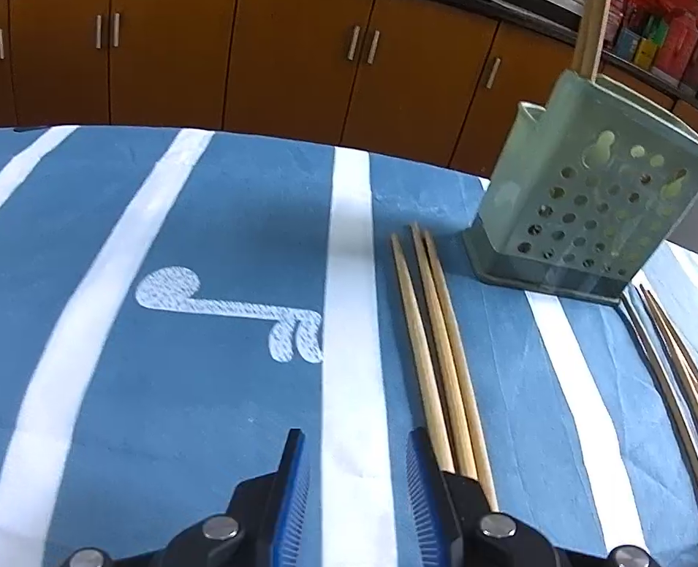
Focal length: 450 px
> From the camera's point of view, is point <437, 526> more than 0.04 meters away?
yes
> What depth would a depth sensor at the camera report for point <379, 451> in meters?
around 0.176 meters
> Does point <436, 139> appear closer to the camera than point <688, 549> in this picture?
no
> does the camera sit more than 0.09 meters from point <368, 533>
yes
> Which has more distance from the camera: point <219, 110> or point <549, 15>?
point <549, 15>
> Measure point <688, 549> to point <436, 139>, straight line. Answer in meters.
around 1.418 meters
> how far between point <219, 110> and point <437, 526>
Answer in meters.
around 1.416 meters
